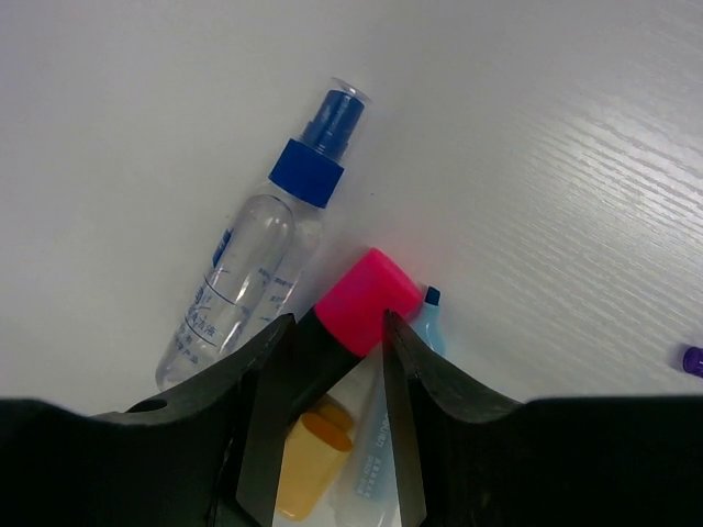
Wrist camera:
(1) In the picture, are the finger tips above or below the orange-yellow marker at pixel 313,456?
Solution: In the picture, the finger tips are above the orange-yellow marker at pixel 313,456.
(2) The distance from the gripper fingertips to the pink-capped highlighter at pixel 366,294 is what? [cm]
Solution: Something like 1.4 centimeters.
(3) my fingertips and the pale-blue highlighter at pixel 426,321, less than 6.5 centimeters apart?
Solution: yep
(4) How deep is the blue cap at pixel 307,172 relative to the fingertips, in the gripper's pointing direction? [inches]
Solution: 1.6 inches more.
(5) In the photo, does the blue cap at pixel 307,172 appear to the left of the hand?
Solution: yep
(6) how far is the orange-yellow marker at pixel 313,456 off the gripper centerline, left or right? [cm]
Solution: 1.0 centimeters left.
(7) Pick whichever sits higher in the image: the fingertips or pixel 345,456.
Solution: In the image, the fingertips appear higher than pixel 345,456.
